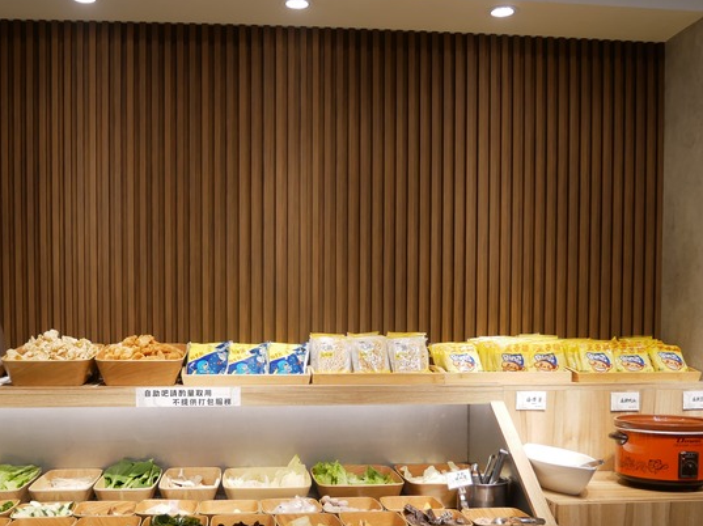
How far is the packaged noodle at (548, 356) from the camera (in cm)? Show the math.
Edges: (527, 355), (565, 356)
True size ~ 14.1 cm
Size in the image = sqrt((565 - 527)**2 + (356 - 355)**2) = 38 px
Focal length ~ 770 px
Distance from the camera = focal length * true size / size in the image = 770 * 14.1 / 38 = 285.7 cm
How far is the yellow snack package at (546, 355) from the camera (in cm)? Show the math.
Edges: (527, 355), (564, 355)
True size ~ 13.8 cm
Size in the image = 564 - 527 = 37 px
Distance from the camera = focal length * true size / size in the image = 770 * 13.8 / 37 = 287.2 cm
